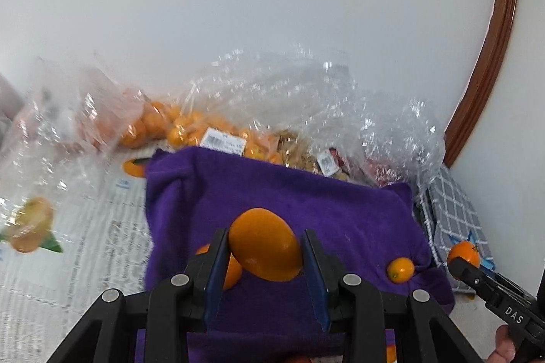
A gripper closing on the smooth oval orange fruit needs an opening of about 31 mm.
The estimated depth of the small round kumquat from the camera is 225 mm.
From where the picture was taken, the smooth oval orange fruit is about 107 mm away.
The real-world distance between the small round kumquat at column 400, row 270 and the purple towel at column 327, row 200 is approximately 138 mm.
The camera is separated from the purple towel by 316 mm.
